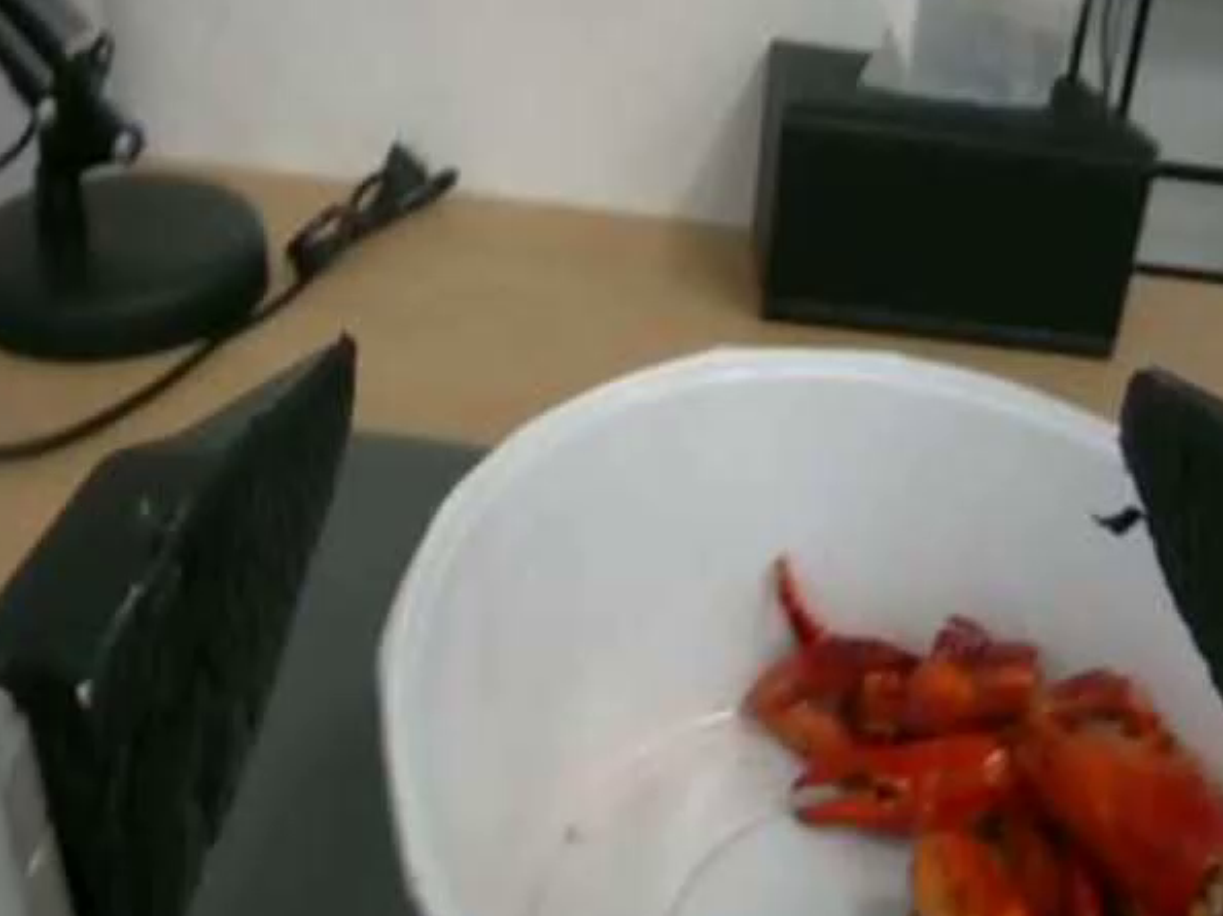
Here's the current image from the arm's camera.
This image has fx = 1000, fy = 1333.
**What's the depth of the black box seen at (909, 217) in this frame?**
53.6 centimeters.

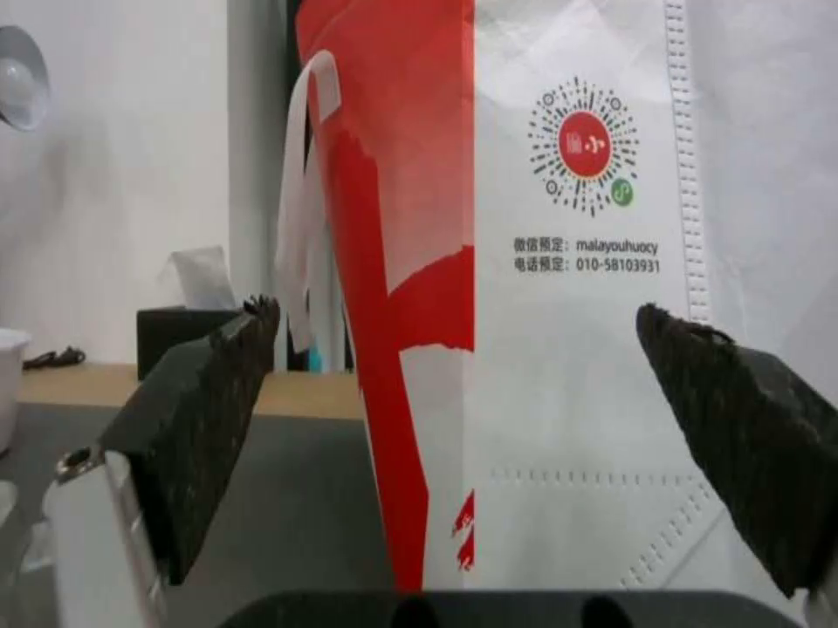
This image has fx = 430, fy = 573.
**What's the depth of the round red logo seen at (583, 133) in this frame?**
18.0 centimeters.

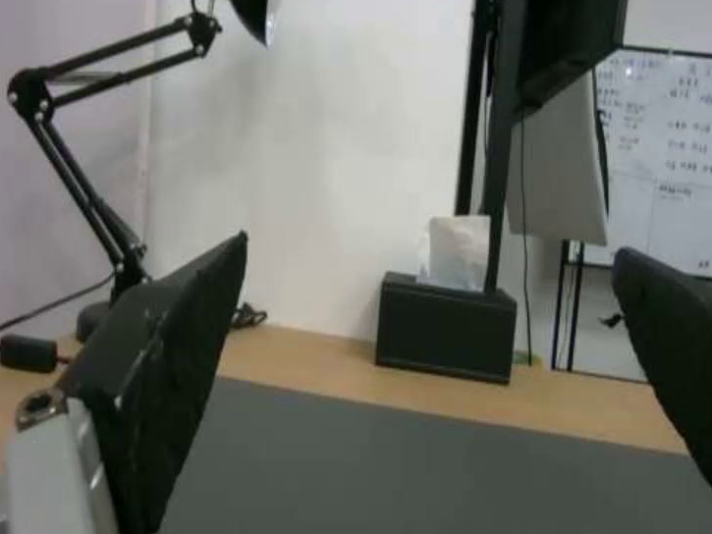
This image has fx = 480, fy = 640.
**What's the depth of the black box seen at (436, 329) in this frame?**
69.7 centimeters.

